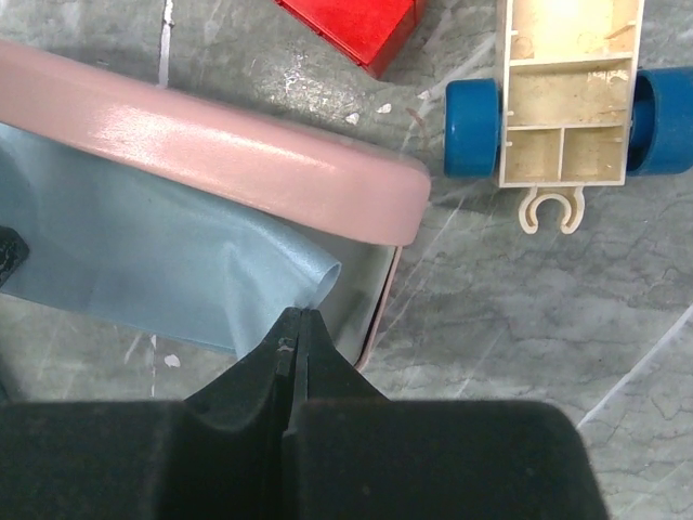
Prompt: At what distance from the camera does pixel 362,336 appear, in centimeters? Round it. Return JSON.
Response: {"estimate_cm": 17}

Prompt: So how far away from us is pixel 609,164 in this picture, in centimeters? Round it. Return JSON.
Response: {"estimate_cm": 13}

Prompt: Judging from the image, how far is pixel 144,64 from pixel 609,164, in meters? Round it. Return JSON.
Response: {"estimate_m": 0.15}

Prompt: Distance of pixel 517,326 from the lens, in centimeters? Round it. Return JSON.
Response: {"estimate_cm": 17}

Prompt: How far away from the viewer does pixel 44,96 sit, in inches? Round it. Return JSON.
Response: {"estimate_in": 3}

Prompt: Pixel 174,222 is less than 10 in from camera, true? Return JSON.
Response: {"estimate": true}

